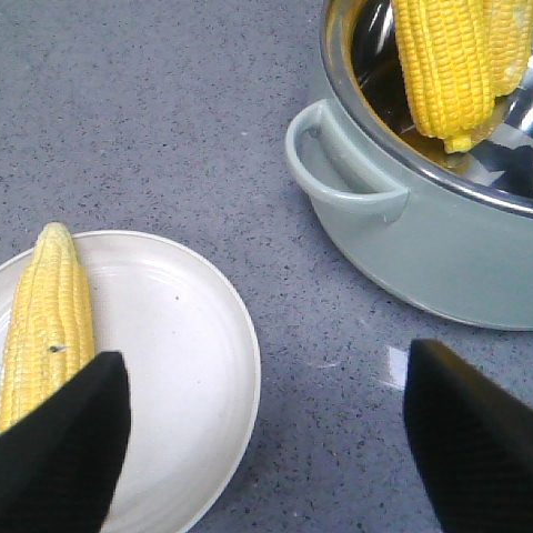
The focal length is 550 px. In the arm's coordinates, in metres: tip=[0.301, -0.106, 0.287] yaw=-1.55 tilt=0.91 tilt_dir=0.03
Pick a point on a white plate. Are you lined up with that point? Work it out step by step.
White plate: pixel (169, 310)
Going straight down, the gripper lands at: (264, 497)
Offset right in the picture: about -0.061 m
Offset up in the picture: about 0.108 m
Picture right, in the arm's axes = (cos(yaw), sin(yaw)) = (cos(-1.55), sin(-1.55)) = (0.021, -1.000)
Picture up, in the arm's axes = (-sin(yaw), cos(yaw)) = (1.000, 0.021)
Move = offset right * picture right + offset up * picture up = -0.061 * (0.021, -1.000) + 0.108 * (1.000, 0.021) = (0.107, 0.063) m
Goal = tip + move = (0.301, -0.106) + (0.107, 0.063) = (0.408, -0.043) m
Length of the move = sqrt(0.107^2 + 0.063^2) = 0.124 m
Lined up (within 0.02 m)? 0.124 >= 0.02, so no
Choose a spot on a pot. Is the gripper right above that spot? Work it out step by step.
Pot: pixel (509, 233)
Going straight down, the gripper lands at: (264, 497)
Offset right in the picture: about 0.112 m
Offset up in the picture: about 0.097 m
Picture right, in the arm's axes = (cos(yaw), sin(yaw)) = (cos(-1.55), sin(-1.55)) = (0.021, -1.000)
Picture up, in the arm's axes = (-sin(yaw), cos(yaw)) = (1.000, 0.021)
Move = offset right * picture right + offset up * picture up = 0.112 * (0.021, -1.000) + 0.097 * (1.000, 0.021) = (0.099, -0.110) m
Goal = tip + move = (0.301, -0.106) + (0.099, -0.110) = (0.400, -0.216) m
Length of the move = sqrt(0.099^2 + (-0.110)^2) = 0.148 m
Lined up (within 0.02 m)? 0.148 >= 0.02, so no
